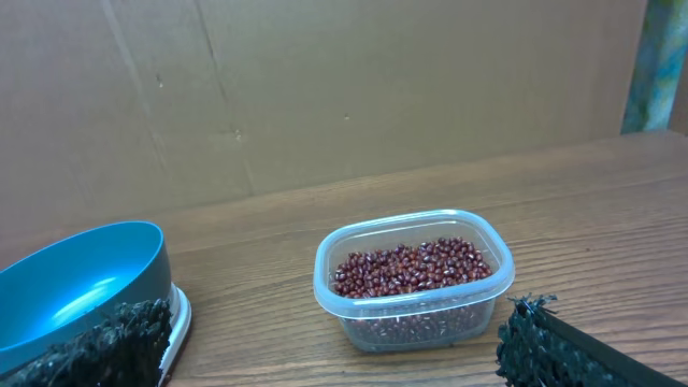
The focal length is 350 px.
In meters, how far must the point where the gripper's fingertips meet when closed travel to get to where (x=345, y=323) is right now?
0.20

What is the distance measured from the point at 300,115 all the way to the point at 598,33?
0.50 m

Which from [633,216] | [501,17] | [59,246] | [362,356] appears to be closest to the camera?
[362,356]

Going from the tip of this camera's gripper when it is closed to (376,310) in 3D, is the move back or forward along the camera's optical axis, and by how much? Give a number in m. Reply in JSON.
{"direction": "forward", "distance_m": 0.159}

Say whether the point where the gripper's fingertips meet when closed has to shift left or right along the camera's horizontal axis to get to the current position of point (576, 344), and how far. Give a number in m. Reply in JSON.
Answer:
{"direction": "right", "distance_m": 0.048}

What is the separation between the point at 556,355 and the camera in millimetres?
75

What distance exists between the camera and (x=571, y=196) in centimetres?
46.2

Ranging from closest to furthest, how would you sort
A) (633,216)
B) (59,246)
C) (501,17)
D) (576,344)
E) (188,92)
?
(576,344), (59,246), (633,216), (501,17), (188,92)

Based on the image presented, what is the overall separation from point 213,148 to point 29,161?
1.099ft

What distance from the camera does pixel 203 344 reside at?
1.118ft

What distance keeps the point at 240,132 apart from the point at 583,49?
58.5cm

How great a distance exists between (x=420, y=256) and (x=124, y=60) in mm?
552

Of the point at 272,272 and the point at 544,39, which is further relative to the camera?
the point at 544,39

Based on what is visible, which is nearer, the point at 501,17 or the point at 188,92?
the point at 501,17

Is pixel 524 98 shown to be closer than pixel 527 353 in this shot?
No

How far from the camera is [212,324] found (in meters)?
0.36

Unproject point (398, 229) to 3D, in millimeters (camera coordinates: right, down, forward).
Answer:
(58, 38, 351)

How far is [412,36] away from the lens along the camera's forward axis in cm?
54.8

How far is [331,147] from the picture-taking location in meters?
0.62

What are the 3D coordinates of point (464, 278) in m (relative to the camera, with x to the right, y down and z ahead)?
(0.104, 0.073, 0.291)

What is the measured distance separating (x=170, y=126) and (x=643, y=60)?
80.1 centimetres

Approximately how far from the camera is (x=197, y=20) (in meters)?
0.53

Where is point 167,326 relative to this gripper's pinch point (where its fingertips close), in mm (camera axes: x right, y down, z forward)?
(-48, 2, 0)

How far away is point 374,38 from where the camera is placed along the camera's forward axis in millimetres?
549

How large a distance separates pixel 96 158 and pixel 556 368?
0.74 meters

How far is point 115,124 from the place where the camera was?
1.963 ft

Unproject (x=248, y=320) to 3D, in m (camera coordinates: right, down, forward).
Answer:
(-0.096, 0.134, 0.360)
